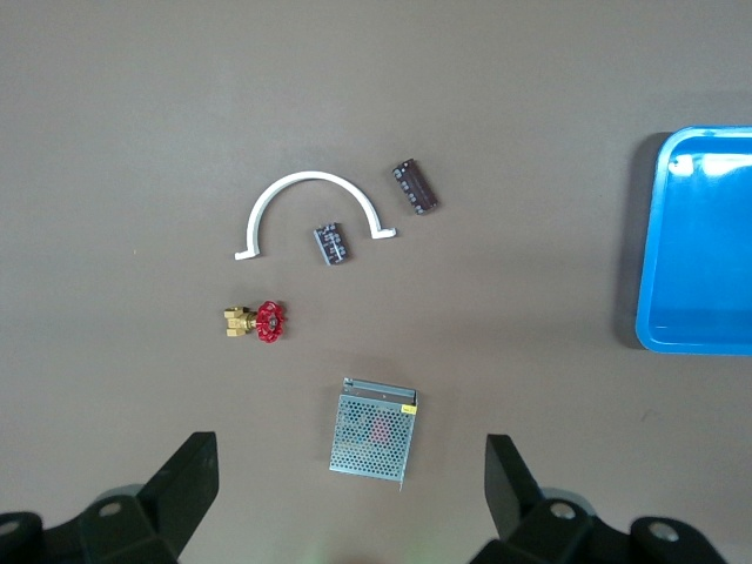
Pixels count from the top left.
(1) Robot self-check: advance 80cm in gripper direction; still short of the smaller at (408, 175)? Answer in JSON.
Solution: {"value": false}
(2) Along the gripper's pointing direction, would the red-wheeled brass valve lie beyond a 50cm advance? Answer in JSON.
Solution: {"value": false}
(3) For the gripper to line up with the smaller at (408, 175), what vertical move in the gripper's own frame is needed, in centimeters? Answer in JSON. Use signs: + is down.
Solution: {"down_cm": -15.9}
